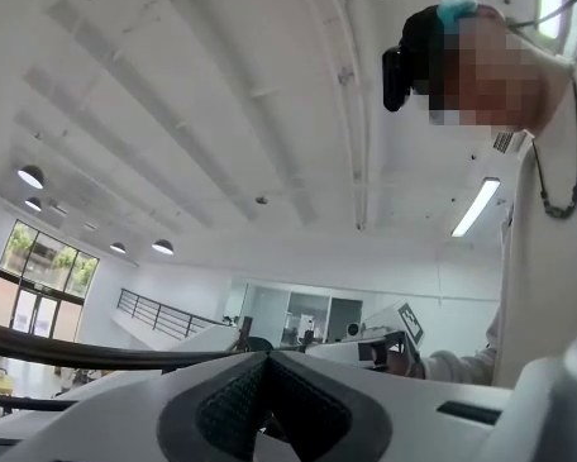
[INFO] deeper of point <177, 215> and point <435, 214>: Point <177, 215>
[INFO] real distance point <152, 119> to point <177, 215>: 2.9 m
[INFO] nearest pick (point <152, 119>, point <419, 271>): Point <152, 119>
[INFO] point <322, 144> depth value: 2.5 m
